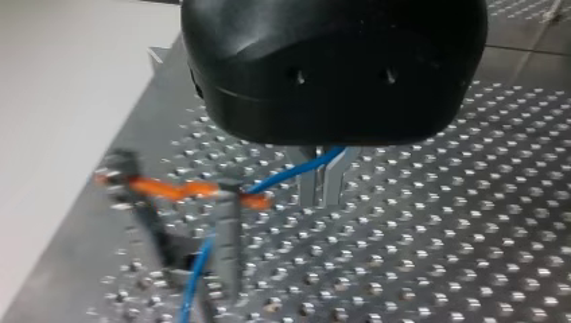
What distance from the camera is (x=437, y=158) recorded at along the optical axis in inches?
12.76

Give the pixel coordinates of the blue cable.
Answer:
[296,174]

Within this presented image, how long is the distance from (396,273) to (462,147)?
0.436 feet

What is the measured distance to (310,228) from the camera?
277 mm

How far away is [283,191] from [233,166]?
4.5 centimetres

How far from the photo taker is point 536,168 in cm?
32.0

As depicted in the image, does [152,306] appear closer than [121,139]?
Yes

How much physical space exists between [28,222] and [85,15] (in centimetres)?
28.6

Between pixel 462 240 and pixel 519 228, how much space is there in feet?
0.144

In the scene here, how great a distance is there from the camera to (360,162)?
0.319 m

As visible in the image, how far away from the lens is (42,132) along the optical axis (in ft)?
1.103

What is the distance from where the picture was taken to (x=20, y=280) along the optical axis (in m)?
0.251

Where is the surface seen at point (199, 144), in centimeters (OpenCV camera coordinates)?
(-7.1, -2.1, 32.5)

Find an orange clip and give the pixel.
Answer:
(175, 189)

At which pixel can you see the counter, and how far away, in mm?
(437, 256), 268 mm

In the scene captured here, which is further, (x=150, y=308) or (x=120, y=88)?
(x=120, y=88)

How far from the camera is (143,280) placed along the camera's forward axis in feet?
0.822

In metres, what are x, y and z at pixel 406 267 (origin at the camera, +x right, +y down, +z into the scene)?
(0.075, 0.062, 0.264)

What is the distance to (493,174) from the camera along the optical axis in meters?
0.316

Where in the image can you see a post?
(229, 236)

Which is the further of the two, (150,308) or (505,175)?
(505,175)
